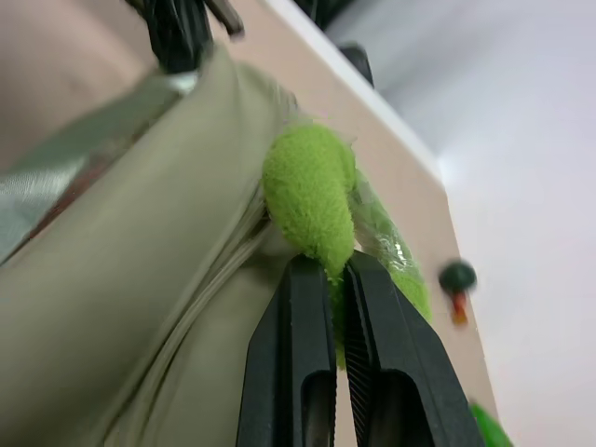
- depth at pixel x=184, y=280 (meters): 0.099
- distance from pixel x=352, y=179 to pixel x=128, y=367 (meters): 0.075
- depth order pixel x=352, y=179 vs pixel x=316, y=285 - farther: pixel x=352, y=179
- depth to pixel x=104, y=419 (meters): 0.083
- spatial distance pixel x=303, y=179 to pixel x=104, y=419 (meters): 0.072
